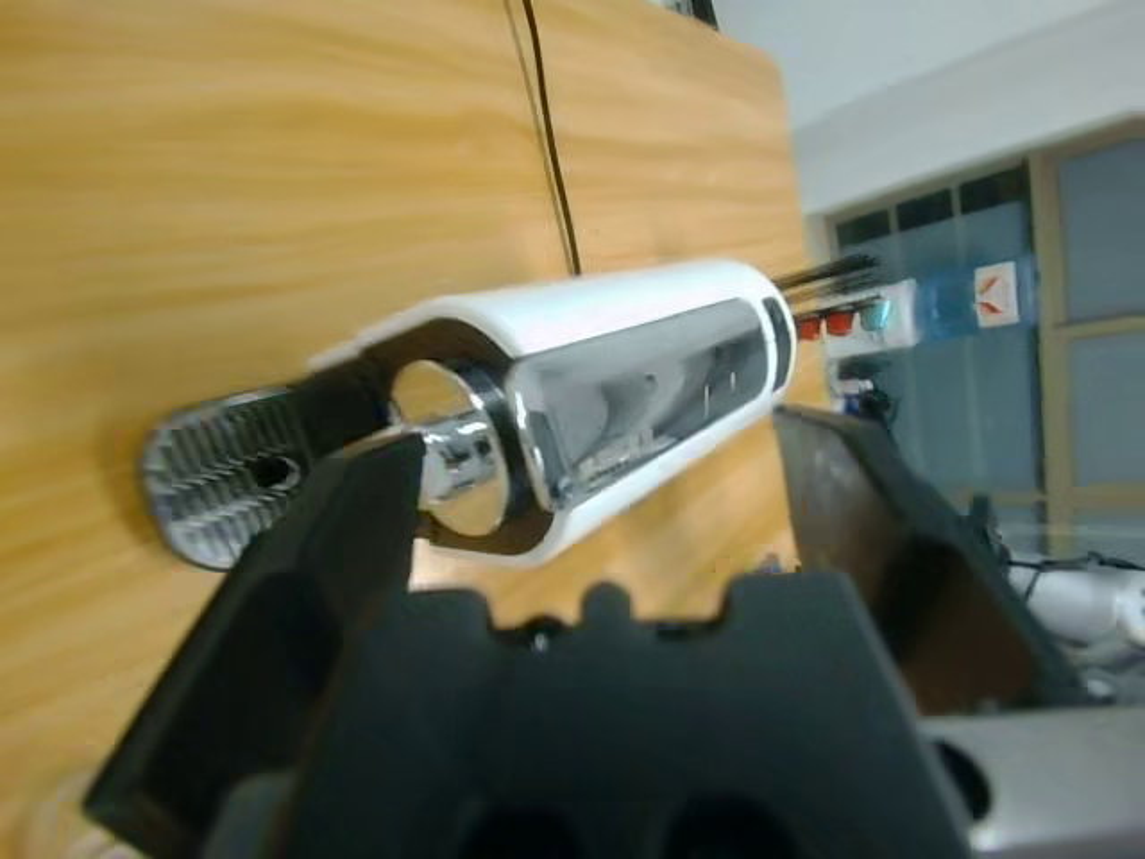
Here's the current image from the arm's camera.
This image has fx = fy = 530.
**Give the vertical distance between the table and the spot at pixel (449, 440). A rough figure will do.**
around 18cm

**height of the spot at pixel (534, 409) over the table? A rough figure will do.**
around 21cm

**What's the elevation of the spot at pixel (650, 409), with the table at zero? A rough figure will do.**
around 22cm

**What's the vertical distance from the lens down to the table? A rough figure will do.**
around 33cm

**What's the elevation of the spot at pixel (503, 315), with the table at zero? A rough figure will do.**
around 20cm

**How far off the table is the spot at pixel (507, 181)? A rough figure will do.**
around 0cm

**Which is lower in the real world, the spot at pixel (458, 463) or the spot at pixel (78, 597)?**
the spot at pixel (78, 597)

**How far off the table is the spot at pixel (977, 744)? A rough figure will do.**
around 32cm

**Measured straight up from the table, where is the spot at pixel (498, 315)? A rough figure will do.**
around 20cm

